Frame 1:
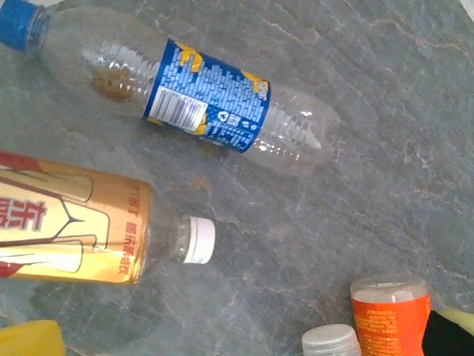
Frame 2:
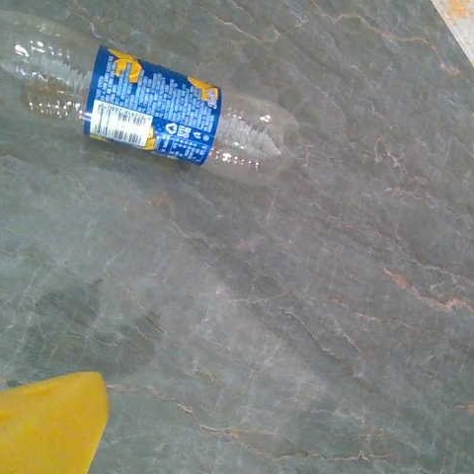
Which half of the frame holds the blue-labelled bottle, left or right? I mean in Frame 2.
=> left
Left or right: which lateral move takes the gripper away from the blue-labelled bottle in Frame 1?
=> right
